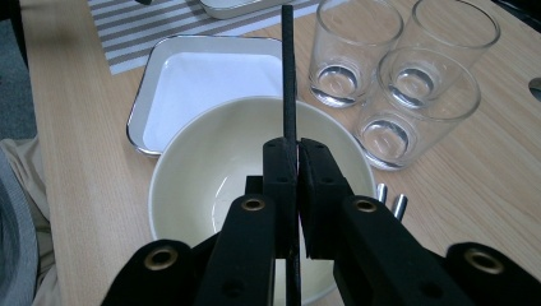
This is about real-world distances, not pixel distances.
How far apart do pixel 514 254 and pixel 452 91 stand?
140 mm

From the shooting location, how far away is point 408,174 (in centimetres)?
25.2

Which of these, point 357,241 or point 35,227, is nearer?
point 357,241

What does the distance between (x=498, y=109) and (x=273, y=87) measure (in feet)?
0.80

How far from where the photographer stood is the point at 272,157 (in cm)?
9.3

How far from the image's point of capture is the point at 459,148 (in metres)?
0.27

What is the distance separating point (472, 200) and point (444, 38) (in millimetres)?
159

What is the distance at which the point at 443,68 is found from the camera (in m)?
0.21

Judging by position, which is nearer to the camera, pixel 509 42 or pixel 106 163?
pixel 106 163

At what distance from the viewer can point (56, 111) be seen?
0.27 m

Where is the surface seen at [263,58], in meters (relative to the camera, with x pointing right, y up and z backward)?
(-0.007, 0.107, -0.313)

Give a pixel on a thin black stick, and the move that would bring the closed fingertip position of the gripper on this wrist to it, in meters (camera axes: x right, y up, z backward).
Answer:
(290, 77), offset (0.000, 0.038, -0.002)

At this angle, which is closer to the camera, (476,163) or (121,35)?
(476,163)

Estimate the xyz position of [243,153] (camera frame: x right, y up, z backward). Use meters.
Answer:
(-0.019, -0.001, -0.197)

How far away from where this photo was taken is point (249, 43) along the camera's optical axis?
0.31 metres

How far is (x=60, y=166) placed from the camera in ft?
0.80

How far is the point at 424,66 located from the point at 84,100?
0.32 meters

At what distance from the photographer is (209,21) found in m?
0.35
